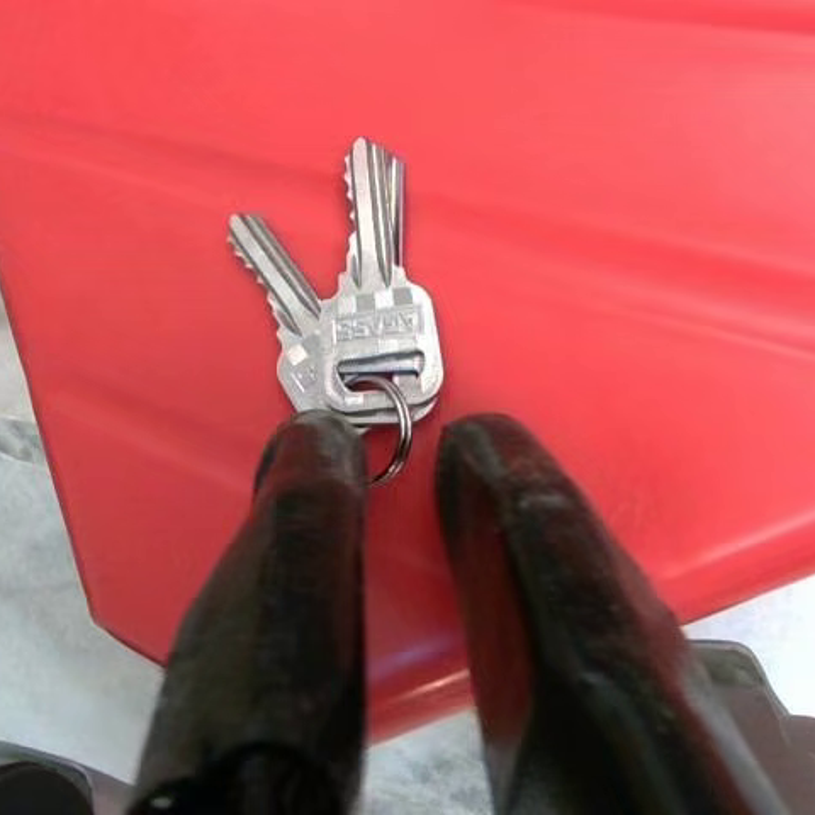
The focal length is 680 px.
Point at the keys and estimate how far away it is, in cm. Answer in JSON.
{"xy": [354, 325], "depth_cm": 11.5}
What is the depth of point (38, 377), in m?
0.138
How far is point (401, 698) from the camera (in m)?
0.099
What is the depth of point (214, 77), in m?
0.142
